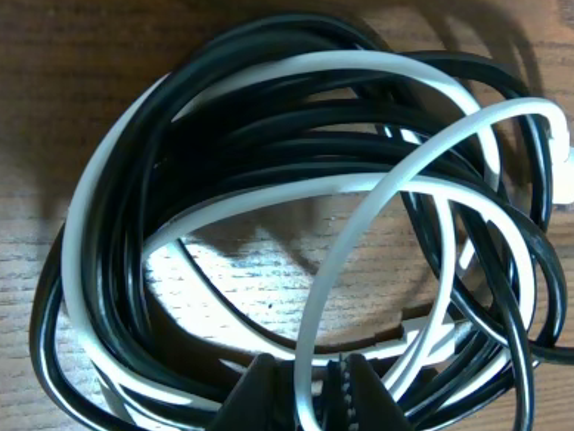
### The spot at pixel (x=518, y=353) vs the spot at pixel (x=167, y=189): how much deeper into the scene is the first? (in centimetres) Format: JSON
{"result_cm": 2.5}

### As seen in the photo, which lies farther from the camera: the spot at pixel (x=537, y=200) or the spot at pixel (x=136, y=140)? Format: JSON
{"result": "spot at pixel (x=537, y=200)"}

### At what distance from the camera does the spot at pixel (x=316, y=236) appear? (in centimetres) Format: JSON
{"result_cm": 11.2}

